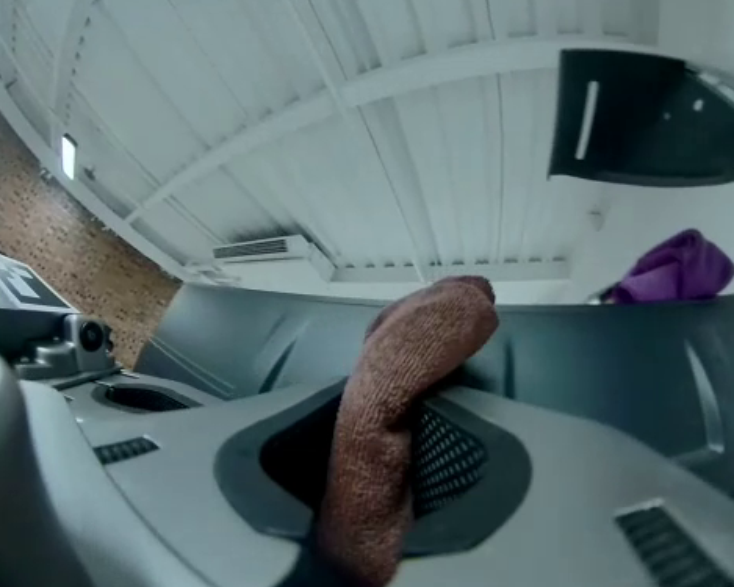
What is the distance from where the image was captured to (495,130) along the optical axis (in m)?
0.927

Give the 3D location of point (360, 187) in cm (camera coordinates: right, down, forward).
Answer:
(-5.0, -73.8, 153.3)

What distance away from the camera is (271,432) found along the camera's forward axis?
0.066 meters

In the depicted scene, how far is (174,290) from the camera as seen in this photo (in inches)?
134.84

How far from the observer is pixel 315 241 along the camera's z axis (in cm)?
232.8

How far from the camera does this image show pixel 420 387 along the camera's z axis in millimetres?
91

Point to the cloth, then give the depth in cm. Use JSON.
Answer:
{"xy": [412, 348], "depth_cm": 9.3}

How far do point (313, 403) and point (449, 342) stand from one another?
58 mm

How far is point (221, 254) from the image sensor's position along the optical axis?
7.980 feet

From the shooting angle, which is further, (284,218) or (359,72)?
(284,218)

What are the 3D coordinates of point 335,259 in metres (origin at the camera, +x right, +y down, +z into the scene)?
(-0.345, -0.371, 2.546)

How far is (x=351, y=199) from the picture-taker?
166.7cm

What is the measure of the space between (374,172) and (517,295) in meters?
1.777

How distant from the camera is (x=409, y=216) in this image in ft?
5.566

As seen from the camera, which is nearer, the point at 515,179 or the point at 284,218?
the point at 515,179

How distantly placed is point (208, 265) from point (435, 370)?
12.203 feet

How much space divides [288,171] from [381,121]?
31.77 inches

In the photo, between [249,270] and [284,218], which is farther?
[249,270]
